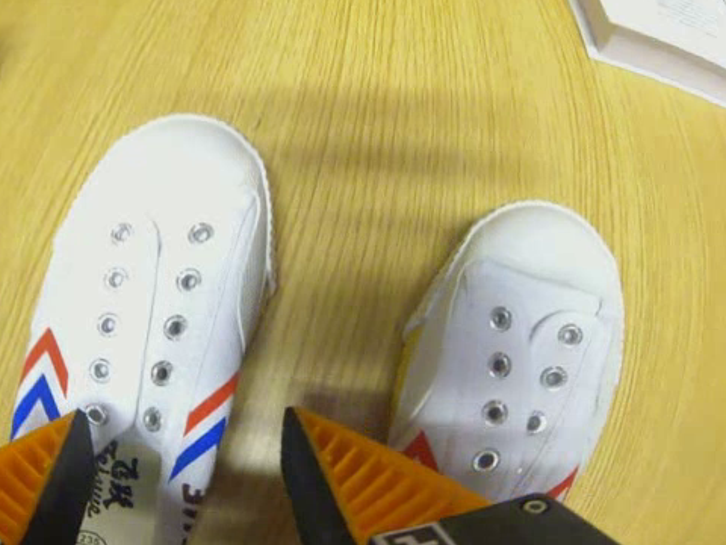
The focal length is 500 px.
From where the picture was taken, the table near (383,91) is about 9.2 inches away.
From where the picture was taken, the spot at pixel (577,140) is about 9.2 inches away.
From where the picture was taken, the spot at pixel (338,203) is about 8.4 inches away.
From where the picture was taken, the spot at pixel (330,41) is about 9.5 inches away.
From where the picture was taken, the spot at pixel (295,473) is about 4.8 inches away.
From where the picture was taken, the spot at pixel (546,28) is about 10.2 inches away.
